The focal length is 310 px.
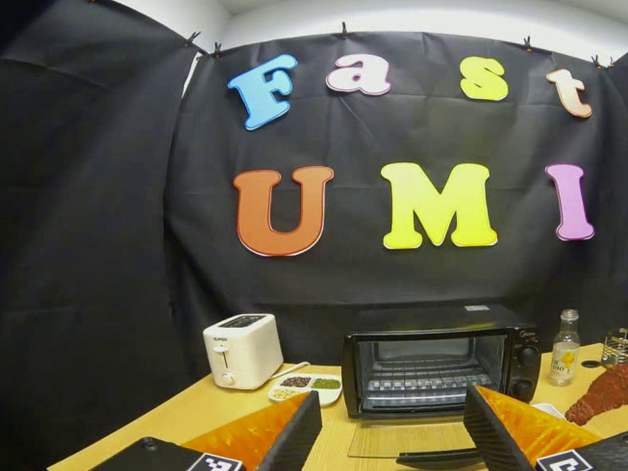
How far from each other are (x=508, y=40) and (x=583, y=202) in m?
0.825

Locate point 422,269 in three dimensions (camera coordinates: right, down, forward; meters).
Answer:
(0.296, 0.105, 0.797)

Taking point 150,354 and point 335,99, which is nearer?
point 150,354

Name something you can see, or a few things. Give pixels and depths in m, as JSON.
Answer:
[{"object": "white toaster", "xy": [242, 350], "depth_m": 0.598}]

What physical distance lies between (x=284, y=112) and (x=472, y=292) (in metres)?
0.877

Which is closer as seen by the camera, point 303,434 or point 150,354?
point 303,434

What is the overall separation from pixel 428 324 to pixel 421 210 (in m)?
0.467

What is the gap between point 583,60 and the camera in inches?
26.76

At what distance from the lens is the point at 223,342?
0.597 meters

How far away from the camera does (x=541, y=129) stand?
0.737 metres

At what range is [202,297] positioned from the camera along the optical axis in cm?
92.1

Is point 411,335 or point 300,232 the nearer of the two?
point 411,335

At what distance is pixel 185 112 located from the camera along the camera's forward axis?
94.4 cm

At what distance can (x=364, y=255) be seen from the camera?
84.1cm

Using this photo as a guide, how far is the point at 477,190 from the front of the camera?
80.6 cm

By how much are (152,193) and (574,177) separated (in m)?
1.294

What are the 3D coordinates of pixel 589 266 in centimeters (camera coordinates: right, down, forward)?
(82.5, 9.2, 65.4)

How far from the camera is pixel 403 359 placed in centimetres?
62.5
